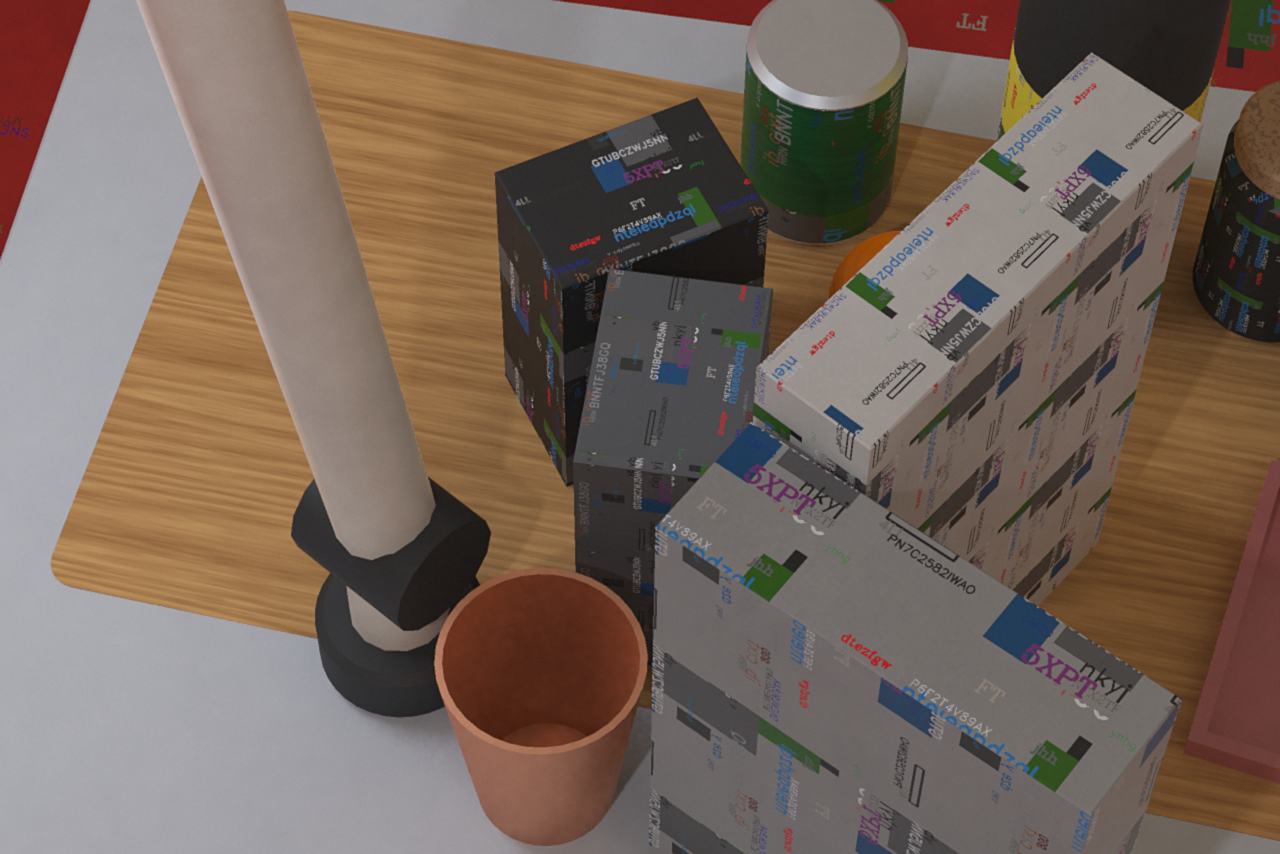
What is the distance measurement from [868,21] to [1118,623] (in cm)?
29.8

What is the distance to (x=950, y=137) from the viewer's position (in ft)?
4.99

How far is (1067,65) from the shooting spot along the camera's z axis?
130.6cm

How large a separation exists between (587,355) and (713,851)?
0.23m

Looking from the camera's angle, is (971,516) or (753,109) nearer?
(971,516)

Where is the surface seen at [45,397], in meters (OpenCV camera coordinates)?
(-0.276, -0.014, 1.433)

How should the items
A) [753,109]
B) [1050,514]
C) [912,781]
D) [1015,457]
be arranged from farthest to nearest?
1. [753,109]
2. [1050,514]
3. [1015,457]
4. [912,781]

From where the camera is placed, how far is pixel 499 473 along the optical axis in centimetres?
141.1

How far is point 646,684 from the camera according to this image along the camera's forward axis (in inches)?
53.21

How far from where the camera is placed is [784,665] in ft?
3.55

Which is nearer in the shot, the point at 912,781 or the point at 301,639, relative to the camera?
the point at 912,781

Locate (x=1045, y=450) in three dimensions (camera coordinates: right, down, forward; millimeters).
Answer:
(162, 9, 1234)

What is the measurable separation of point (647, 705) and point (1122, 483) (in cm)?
24.6

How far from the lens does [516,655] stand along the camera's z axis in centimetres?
129.5

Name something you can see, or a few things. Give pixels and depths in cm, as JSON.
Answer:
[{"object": "box", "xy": [1001, 335], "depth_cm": 110.1}, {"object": "cup", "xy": [542, 693], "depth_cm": 132.0}]

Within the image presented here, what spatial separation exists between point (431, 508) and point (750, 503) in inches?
8.42

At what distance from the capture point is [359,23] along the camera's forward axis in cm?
155.9

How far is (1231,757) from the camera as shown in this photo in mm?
1323
